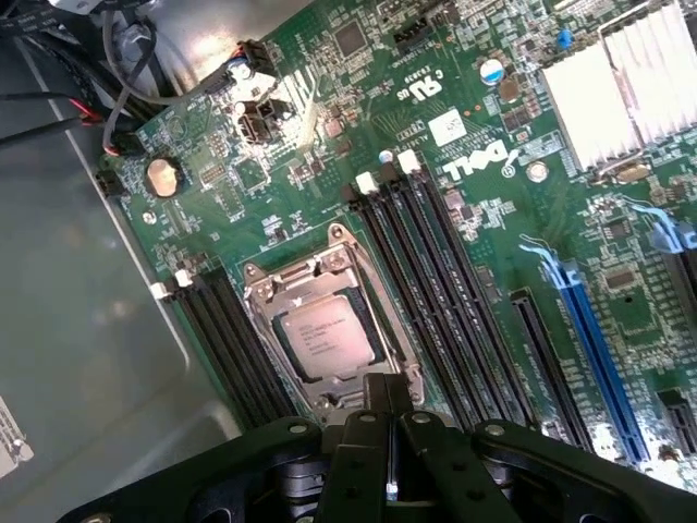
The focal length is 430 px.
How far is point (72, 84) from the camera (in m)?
0.25
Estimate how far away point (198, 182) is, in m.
0.23
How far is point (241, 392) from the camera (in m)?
0.25
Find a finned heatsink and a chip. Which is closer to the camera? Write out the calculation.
Finned heatsink: at (623, 93), depth: about 15.2 cm
Chip: at (350, 37), depth: about 18.5 cm
Depths: 15.2 < 18.5
Closer: finned heatsink
